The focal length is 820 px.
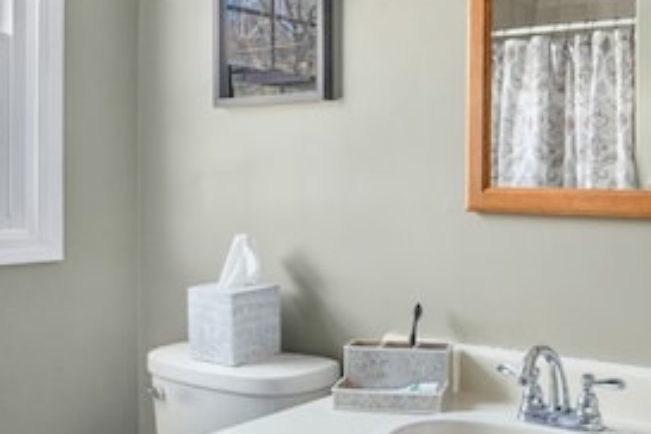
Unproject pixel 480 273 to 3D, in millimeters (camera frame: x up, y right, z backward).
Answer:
(-112, 309, -1622)

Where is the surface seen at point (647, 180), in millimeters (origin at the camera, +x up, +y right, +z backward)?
(62, 564, -1373)

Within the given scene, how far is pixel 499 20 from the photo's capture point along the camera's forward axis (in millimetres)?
1549

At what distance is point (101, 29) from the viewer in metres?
2.21

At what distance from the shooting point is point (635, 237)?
1.40 metres

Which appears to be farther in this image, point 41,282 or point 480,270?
point 41,282

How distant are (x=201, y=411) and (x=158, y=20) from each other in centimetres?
102

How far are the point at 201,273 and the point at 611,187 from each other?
1.13 m

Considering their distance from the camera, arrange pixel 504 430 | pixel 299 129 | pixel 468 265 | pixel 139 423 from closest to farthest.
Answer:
pixel 504 430 → pixel 468 265 → pixel 299 129 → pixel 139 423

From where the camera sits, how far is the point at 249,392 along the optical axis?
69.6 inches

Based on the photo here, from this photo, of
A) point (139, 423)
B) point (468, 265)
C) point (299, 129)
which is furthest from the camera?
point (139, 423)

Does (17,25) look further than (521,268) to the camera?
Yes

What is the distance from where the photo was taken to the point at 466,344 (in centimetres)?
165

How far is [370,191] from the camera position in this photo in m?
1.80

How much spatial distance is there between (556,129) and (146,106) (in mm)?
1203

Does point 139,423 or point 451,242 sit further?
point 139,423

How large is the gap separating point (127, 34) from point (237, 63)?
1.27 ft

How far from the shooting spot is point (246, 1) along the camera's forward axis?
2.02 metres

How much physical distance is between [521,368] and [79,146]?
1.26 m

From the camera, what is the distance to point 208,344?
1.89 metres

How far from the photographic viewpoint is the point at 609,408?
1.42 metres

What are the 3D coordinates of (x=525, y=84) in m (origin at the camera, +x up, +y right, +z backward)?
(0.25, 0.38, -1.52)

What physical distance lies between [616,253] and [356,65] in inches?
28.1
